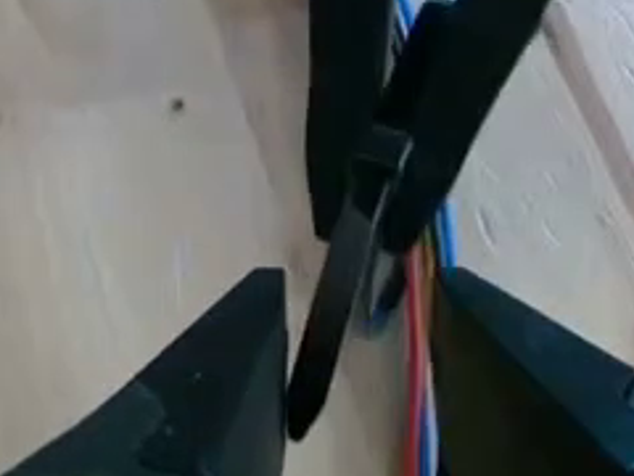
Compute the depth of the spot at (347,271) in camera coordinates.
Approximately 10.7cm.
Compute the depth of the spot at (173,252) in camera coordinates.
Approximately 18.5cm.
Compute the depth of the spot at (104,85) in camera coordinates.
Approximately 19.1cm.
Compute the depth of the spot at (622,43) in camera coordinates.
Approximately 24.1cm.
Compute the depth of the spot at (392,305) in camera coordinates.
Approximately 19.5cm.
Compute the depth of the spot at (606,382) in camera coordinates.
Approximately 7.5cm.
